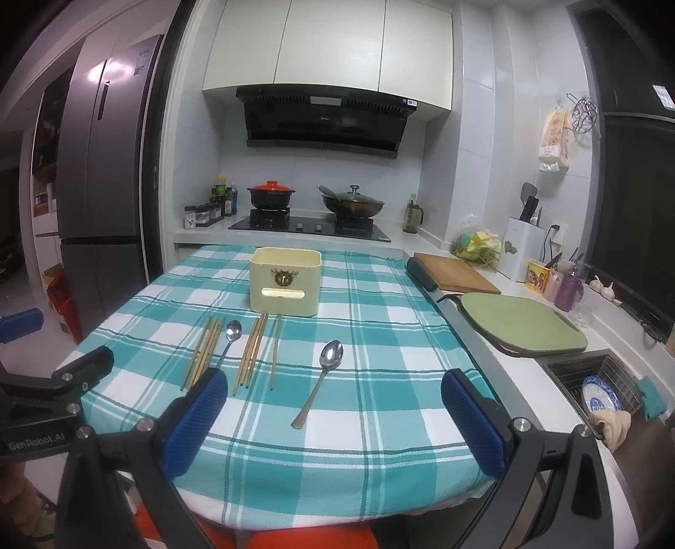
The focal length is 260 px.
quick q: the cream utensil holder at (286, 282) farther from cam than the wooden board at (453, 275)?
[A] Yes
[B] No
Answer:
[B]
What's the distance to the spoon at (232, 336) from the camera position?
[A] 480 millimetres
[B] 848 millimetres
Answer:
[A]
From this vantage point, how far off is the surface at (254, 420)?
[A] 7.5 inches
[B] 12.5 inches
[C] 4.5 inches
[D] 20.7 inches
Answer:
[B]
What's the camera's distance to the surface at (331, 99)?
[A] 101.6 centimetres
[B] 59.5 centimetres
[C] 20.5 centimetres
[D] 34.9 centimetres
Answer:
[A]
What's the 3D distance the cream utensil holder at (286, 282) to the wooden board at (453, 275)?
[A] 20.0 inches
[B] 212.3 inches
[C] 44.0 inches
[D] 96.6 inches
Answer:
[A]
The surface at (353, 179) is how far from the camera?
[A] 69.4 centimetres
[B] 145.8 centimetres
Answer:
[B]
